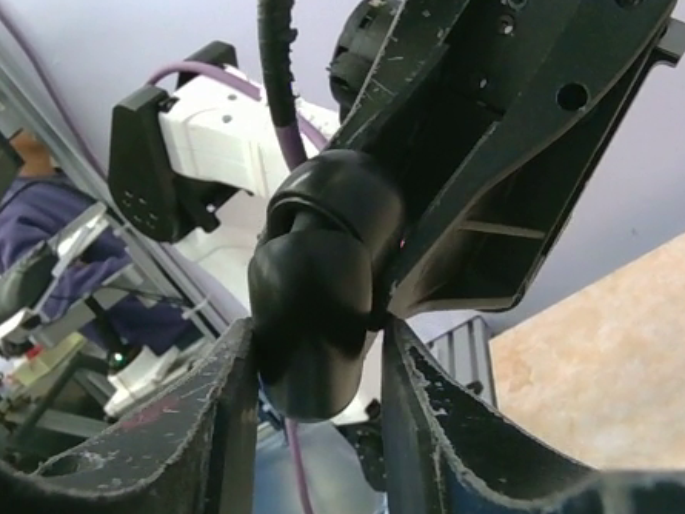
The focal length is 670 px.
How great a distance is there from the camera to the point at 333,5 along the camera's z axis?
72.3 centimetres

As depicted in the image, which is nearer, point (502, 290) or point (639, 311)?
point (502, 290)

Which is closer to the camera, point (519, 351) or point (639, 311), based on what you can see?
point (639, 311)

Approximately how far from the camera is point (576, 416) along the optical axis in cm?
59.8

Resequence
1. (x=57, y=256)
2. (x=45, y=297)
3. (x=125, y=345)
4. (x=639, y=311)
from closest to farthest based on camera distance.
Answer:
(x=639, y=311) < (x=45, y=297) < (x=57, y=256) < (x=125, y=345)

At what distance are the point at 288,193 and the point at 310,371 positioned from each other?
0.036 meters

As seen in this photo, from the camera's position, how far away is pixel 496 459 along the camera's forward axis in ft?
0.248

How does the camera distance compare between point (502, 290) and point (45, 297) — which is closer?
point (502, 290)

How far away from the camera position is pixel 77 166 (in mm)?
822

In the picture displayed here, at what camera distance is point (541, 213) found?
196 millimetres

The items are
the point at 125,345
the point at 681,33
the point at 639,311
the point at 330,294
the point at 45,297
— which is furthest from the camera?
the point at 125,345

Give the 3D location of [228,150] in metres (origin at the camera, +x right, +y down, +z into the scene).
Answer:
(-0.068, -0.064, 0.399)

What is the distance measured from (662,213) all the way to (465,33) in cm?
66.1

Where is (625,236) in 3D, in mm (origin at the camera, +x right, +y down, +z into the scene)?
(336, -25, 787)

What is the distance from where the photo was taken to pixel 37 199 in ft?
2.834

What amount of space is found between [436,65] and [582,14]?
0.041 meters

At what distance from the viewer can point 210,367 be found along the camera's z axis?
0.112 meters

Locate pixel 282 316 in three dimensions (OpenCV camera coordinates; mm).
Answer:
(-12, 11, 130)

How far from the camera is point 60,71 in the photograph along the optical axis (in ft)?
2.613

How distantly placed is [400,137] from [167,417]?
11.8 centimetres

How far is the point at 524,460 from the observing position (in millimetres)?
75

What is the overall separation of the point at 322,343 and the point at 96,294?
2.700 ft

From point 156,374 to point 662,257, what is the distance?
1025 mm
